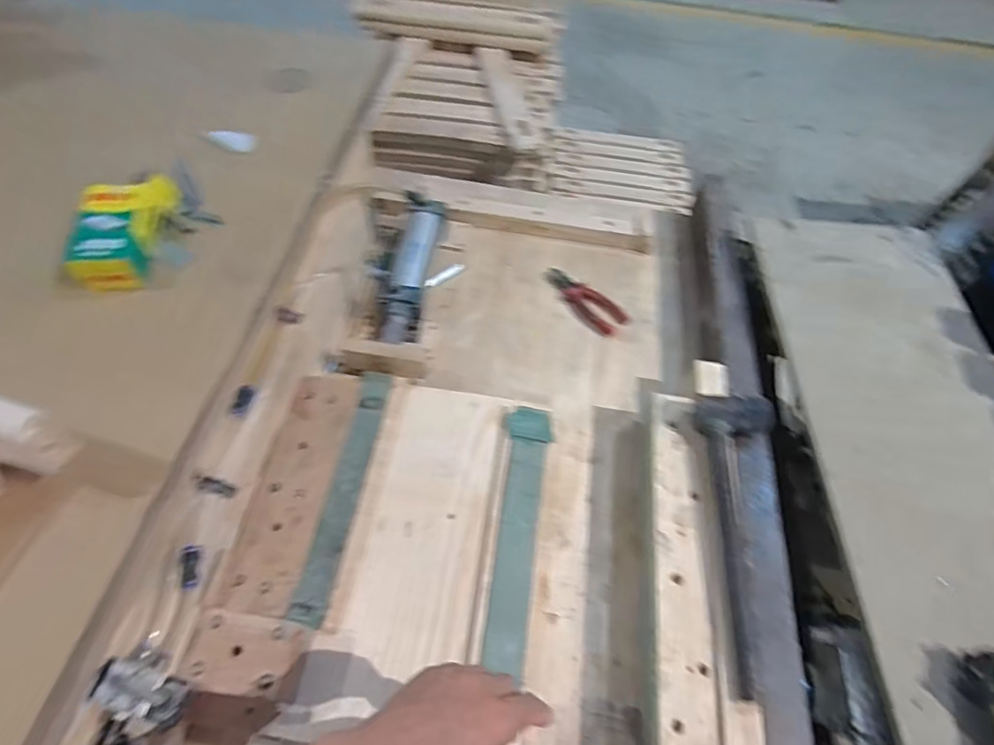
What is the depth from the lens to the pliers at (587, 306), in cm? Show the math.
Opposite edges: (549, 268), (624, 325)
True size parallel to the image plane ≈ 15.4 cm
Size in pixels = √((624 - 549)² + (325 - 268)²) = 94 px
Focal length ≈ 540 px
Distance = focal length × true size / size in pixels = 540 × 15.4 / 94 = 88.5 cm
